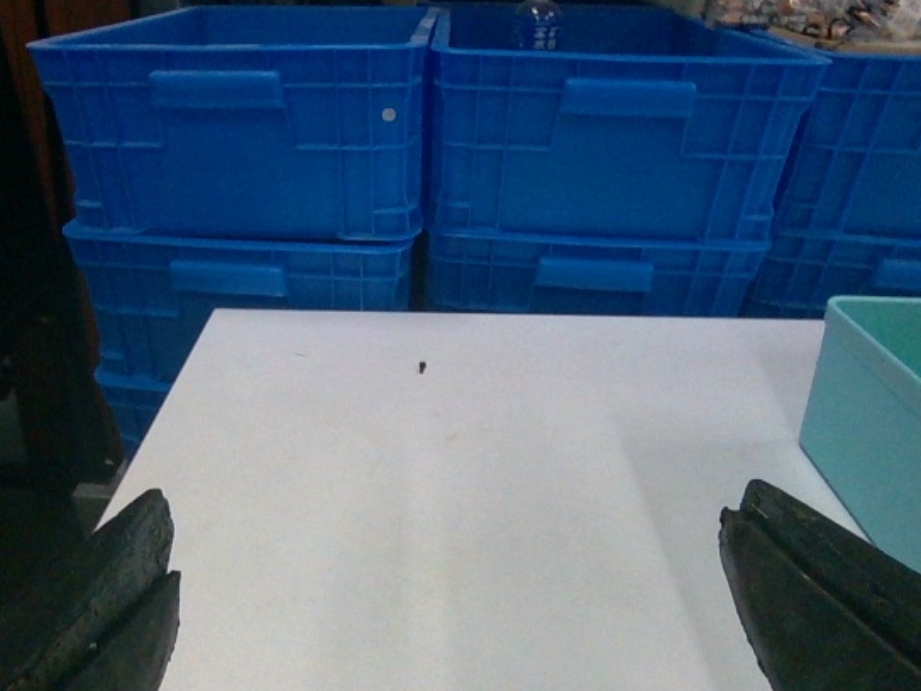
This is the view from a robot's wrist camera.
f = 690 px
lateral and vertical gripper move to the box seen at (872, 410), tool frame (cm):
24.8 right, 14.7 down
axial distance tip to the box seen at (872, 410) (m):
0.219
